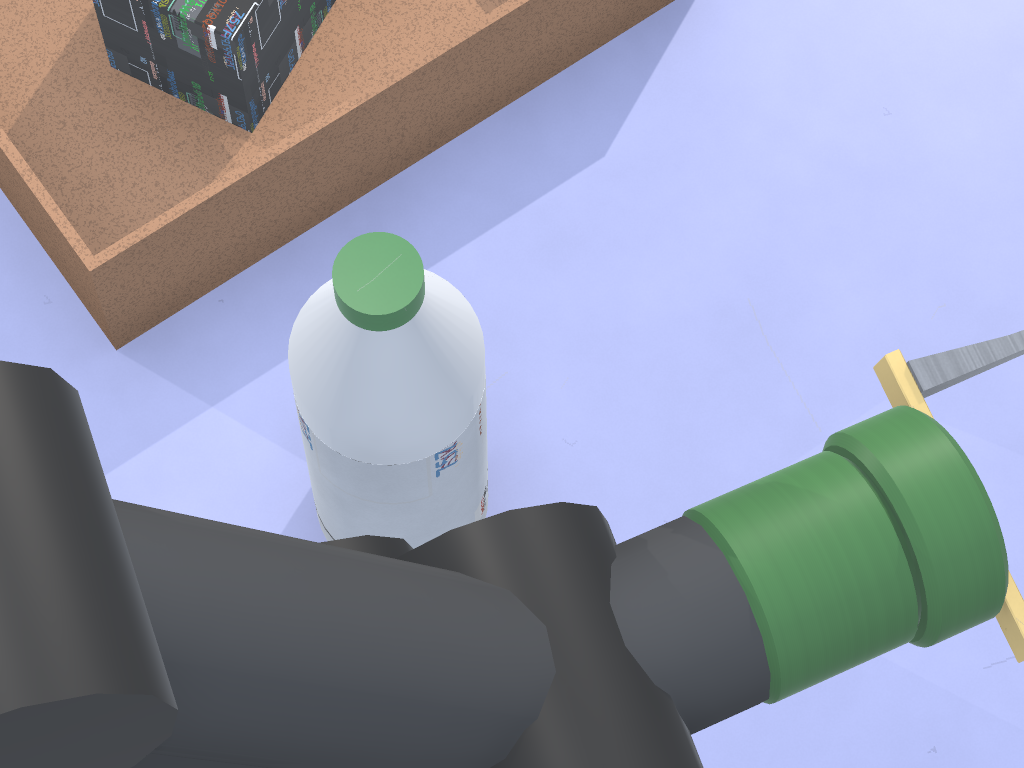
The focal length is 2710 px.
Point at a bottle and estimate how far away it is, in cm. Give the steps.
Pixel: (391, 396)
Edges: (294, 393), (485, 387)
Size in pixels = sqrt((485 - 294)^2 + (393 - 387)^2) = 191 px
Real size ≈ 6.6 cm
Distance = focal length * real size / size in pixels = 2710 * 6.6 / 191 = 93.6 cm
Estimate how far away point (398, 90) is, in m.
1.070
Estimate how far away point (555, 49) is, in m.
1.130
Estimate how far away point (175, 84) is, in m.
1.130
